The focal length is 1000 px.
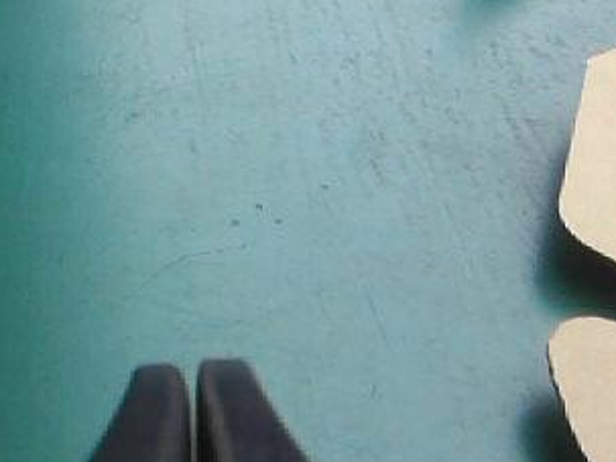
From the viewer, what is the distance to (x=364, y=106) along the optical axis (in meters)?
0.458

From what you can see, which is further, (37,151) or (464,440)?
(37,151)

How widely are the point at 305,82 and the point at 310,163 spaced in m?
0.060

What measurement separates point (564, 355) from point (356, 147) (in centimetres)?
12.6

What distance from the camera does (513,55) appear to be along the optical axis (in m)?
0.498

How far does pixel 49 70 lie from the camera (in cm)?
45.9

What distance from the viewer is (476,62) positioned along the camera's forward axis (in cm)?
49.3

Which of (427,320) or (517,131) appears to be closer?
(427,320)

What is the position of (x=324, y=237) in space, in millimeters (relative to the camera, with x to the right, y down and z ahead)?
(6, 2, 393)

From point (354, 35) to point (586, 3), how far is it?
129 millimetres

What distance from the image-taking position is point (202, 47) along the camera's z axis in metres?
0.483

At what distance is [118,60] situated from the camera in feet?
1.543

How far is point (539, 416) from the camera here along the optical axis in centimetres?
34.2

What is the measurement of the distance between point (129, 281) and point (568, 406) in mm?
154

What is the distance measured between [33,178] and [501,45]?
0.789ft

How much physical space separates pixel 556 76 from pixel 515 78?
0.019 meters

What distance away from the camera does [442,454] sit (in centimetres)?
32.7

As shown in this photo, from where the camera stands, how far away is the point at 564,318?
0.376 metres

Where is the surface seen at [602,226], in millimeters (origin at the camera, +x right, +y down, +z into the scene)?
(114, -2, 413)

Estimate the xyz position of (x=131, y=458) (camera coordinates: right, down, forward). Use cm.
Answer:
(-1.6, 2.1, 9.3)

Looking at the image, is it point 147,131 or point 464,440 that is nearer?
point 464,440
